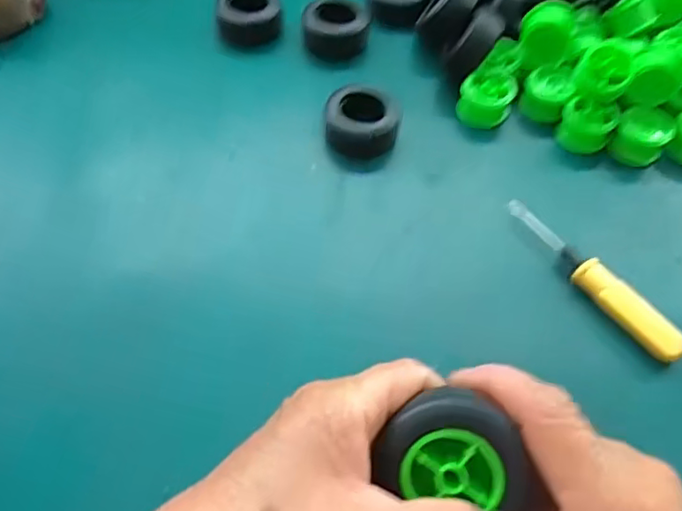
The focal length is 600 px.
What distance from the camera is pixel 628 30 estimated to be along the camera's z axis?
420mm

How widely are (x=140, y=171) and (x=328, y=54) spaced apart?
16.7 cm

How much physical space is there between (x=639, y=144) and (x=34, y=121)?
0.397 meters

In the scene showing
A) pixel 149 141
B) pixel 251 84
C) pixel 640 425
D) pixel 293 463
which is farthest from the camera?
pixel 251 84

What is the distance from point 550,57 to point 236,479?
361mm

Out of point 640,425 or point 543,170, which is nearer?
point 640,425

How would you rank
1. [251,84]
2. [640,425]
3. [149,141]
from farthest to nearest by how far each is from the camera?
[251,84] > [149,141] > [640,425]

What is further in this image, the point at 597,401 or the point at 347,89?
the point at 347,89

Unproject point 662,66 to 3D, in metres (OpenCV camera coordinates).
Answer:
(0.206, -0.121, 0.377)

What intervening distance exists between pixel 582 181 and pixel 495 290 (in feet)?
0.371

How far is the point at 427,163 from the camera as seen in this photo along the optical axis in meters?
0.391

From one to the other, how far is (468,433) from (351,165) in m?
0.232

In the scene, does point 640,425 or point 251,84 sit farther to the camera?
point 251,84

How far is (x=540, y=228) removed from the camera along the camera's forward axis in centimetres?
35.1

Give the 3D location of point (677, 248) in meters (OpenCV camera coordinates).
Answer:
(0.207, -0.005, 0.361)

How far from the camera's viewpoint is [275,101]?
42.1 cm

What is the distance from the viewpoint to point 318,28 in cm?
43.9

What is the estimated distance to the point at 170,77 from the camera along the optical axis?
44.0cm

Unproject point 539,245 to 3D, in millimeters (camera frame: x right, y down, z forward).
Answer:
(116, -6, 347)

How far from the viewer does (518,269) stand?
0.345 meters

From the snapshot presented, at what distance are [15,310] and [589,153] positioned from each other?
0.362 meters

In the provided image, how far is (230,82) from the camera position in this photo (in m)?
0.440

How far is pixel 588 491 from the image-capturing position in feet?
0.548
